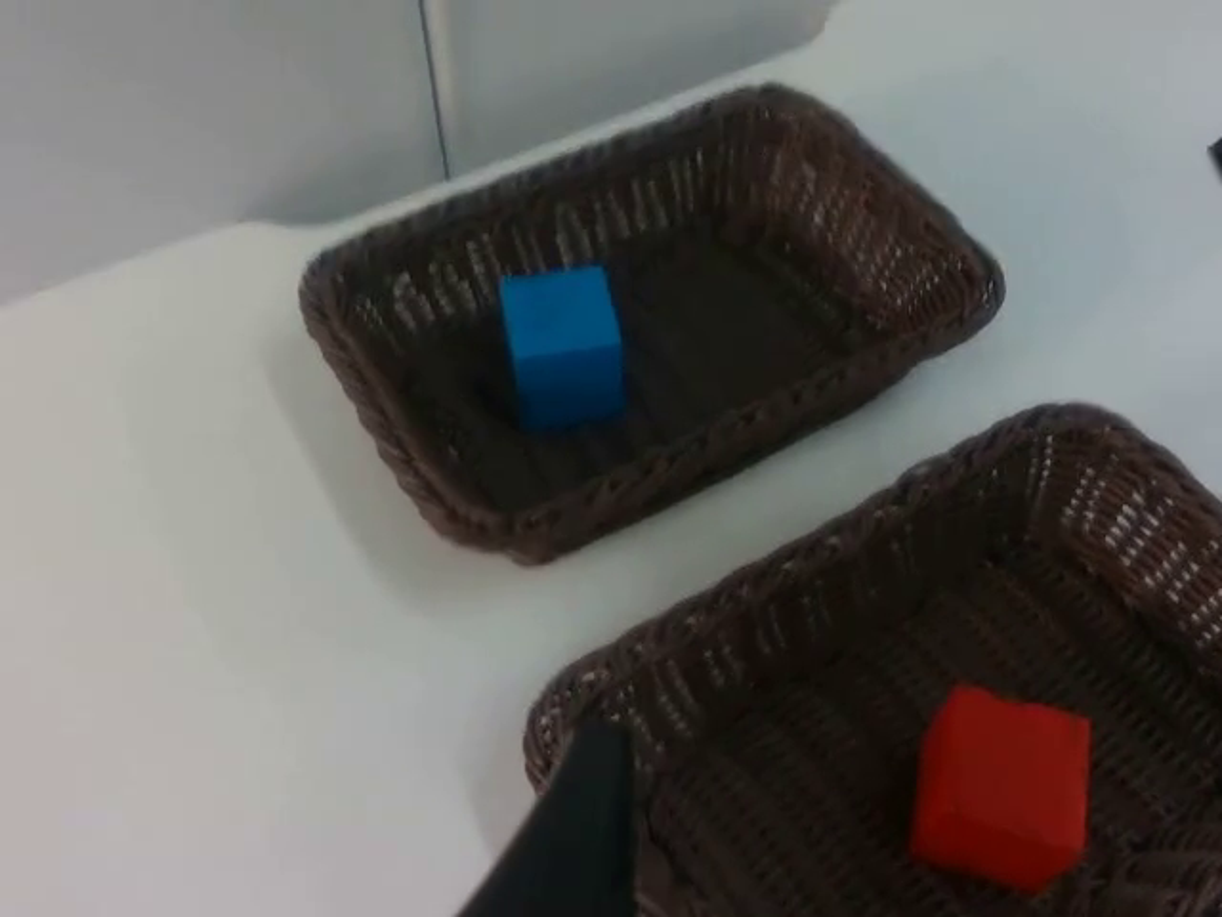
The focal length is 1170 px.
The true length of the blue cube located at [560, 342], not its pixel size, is 7.3 cm.
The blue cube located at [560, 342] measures 5.0 cm across.
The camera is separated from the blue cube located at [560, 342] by 51.7 cm.
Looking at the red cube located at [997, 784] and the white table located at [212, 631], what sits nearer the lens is the red cube.
